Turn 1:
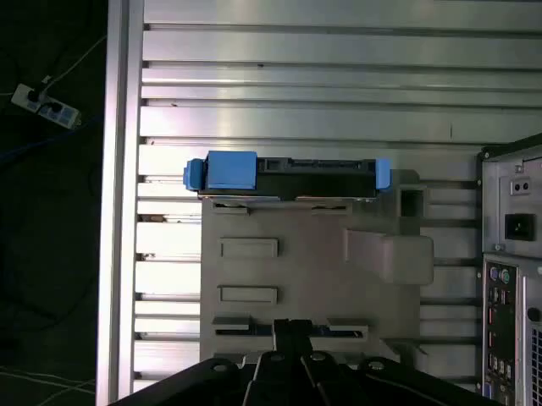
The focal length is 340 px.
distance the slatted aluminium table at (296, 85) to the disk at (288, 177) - 19 centimetres.
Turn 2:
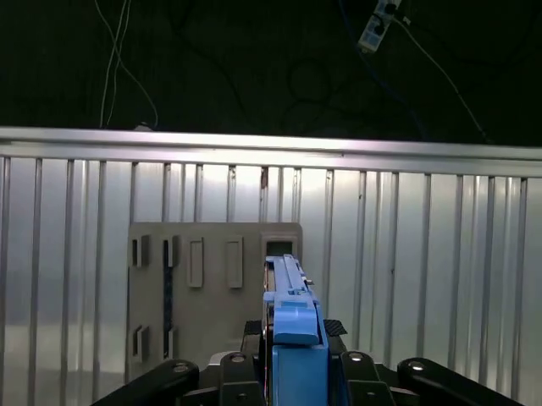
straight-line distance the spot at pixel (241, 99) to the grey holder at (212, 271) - 96 centimetres.
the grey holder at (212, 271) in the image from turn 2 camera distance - 40 centimetres.
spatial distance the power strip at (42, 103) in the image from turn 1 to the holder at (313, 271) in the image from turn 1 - 123 centimetres.
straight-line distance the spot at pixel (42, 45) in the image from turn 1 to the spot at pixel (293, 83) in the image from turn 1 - 125 centimetres.
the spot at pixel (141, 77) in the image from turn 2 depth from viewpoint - 124 centimetres.
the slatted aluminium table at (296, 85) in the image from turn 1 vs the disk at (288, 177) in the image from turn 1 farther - The slatted aluminium table.
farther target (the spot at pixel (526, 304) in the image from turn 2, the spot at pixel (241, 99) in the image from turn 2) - The spot at pixel (241, 99) in the image from turn 2.
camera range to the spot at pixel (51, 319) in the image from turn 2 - 41 centimetres.
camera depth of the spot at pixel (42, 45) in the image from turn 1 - 118 centimetres.
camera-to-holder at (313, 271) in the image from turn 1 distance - 33 centimetres.
